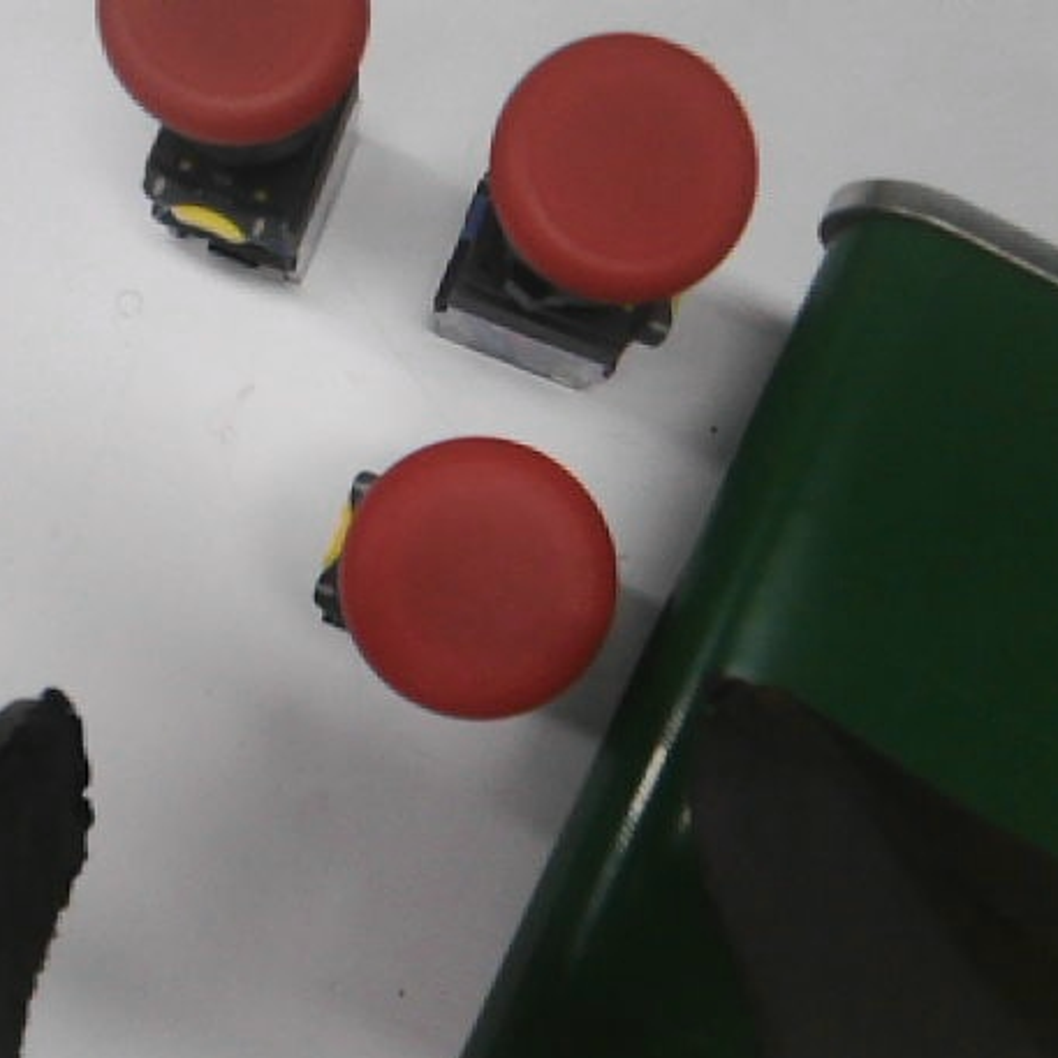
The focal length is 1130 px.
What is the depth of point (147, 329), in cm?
23.0
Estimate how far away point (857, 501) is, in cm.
16.3
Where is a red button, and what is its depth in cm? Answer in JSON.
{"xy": [623, 174], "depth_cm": 16.0}
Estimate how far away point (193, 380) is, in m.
0.23
